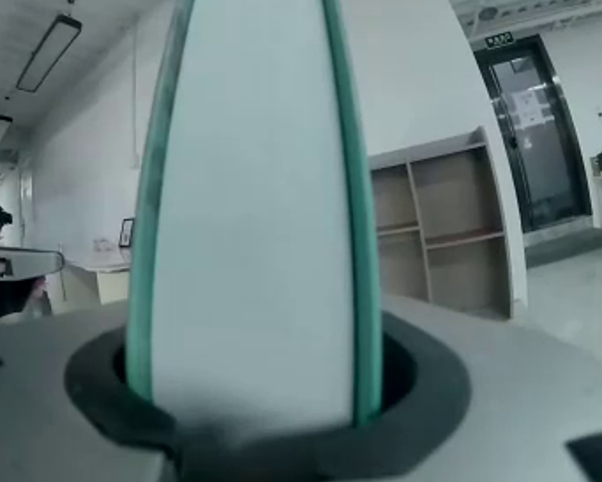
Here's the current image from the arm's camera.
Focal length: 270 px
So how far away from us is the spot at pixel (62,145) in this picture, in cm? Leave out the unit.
201
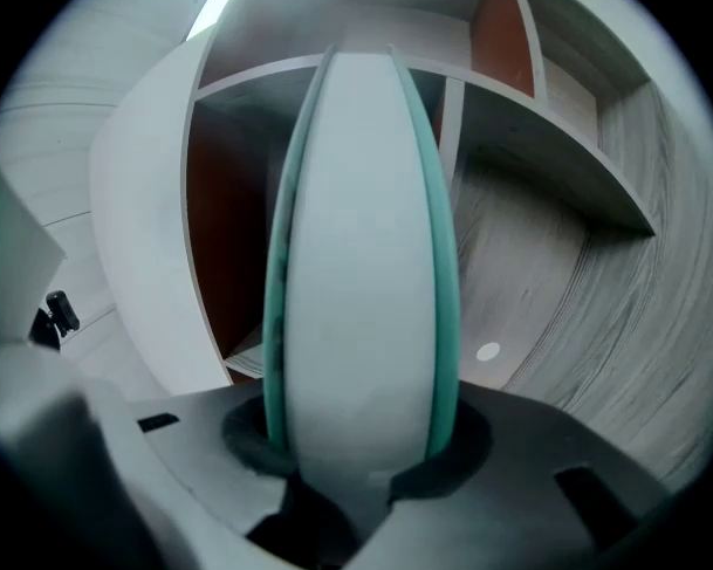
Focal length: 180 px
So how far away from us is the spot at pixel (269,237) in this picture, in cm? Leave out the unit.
26
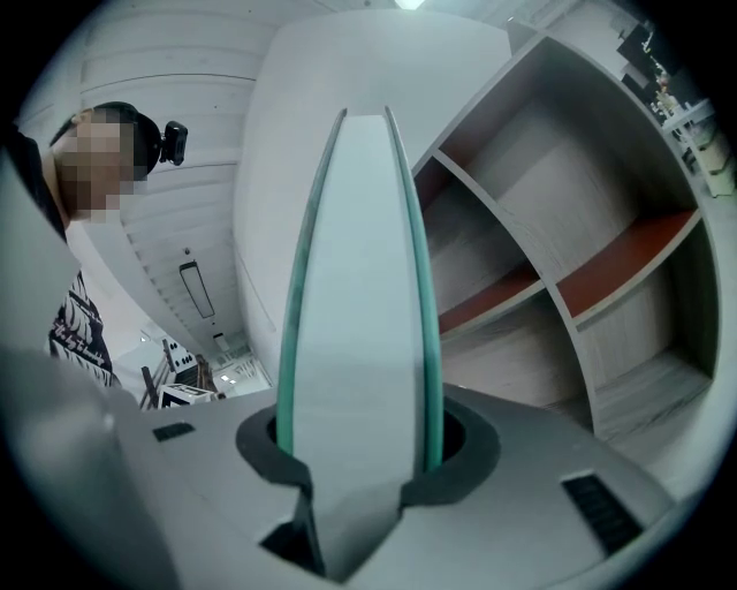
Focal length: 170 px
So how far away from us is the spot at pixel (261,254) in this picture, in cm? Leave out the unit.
107
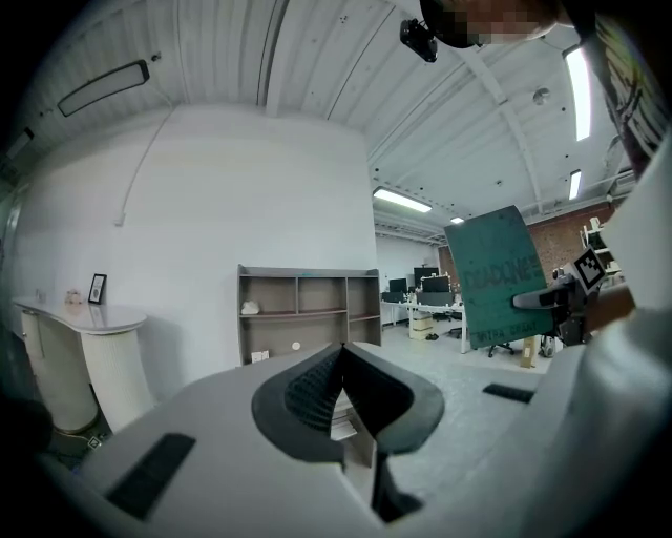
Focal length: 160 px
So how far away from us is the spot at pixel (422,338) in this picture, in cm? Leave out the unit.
292
